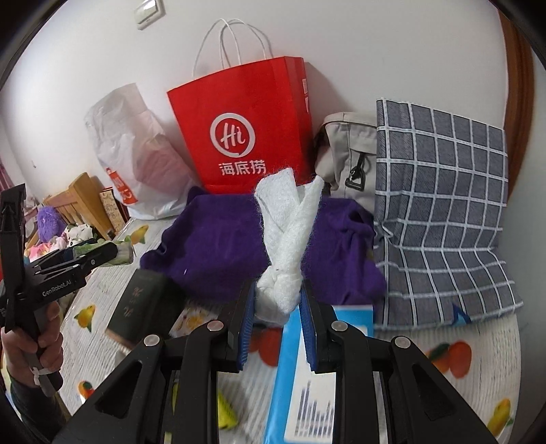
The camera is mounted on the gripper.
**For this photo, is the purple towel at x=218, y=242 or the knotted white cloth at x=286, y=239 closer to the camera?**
knotted white cloth

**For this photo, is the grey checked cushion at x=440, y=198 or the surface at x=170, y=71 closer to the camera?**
grey checked cushion at x=440, y=198

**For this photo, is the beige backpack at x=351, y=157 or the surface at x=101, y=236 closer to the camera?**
beige backpack at x=351, y=157

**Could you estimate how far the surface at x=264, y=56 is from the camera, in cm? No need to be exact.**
30

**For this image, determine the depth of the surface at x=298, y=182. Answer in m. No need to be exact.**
0.37

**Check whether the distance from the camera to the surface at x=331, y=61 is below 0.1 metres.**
no

